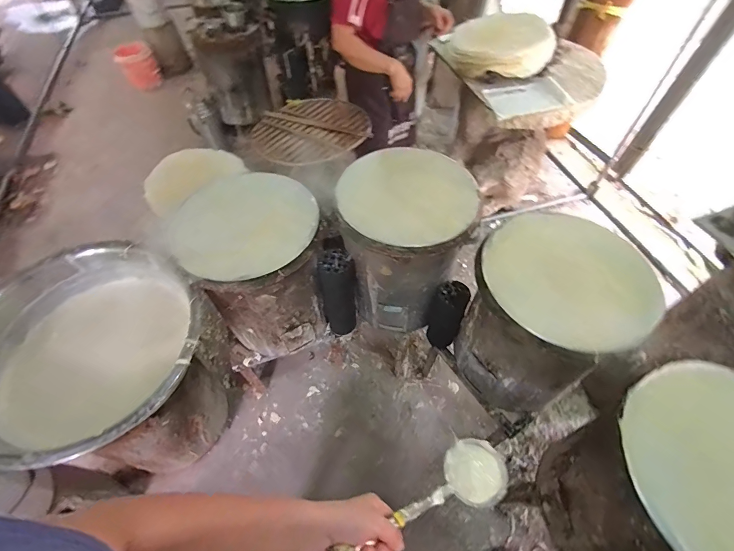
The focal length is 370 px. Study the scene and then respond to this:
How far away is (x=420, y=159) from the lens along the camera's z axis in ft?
3.377

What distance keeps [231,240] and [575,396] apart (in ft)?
4.791

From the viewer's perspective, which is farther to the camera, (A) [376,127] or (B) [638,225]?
(B) [638,225]

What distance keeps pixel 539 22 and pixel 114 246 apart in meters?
2.037

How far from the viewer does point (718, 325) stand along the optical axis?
33.60 inches

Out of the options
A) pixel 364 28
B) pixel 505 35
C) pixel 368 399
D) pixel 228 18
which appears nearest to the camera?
pixel 364 28

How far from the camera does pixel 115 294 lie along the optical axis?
1103 millimetres

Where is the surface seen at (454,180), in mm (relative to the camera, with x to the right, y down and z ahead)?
(244, -263, 1014)

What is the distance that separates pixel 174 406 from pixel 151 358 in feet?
0.656

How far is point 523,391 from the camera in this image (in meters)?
1.059

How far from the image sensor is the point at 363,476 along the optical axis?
1.358m

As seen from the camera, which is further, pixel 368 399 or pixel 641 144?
pixel 641 144

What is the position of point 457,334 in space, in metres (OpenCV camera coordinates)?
(0.304, 0.198, 1.224)

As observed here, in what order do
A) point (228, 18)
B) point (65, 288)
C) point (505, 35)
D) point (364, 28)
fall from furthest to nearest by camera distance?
point (228, 18) → point (505, 35) → point (364, 28) → point (65, 288)

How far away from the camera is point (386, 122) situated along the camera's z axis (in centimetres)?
160.1

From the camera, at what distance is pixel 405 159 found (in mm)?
1032

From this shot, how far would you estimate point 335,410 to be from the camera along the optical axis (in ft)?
4.933

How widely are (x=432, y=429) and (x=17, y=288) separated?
1372 mm

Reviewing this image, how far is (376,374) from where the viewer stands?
5.180 feet

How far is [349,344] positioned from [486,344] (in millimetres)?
792

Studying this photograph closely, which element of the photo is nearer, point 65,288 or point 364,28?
point 65,288

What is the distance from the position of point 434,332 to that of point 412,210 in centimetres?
48.4

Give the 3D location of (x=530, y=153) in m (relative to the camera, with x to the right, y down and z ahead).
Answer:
(0.770, -0.572, 1.722)
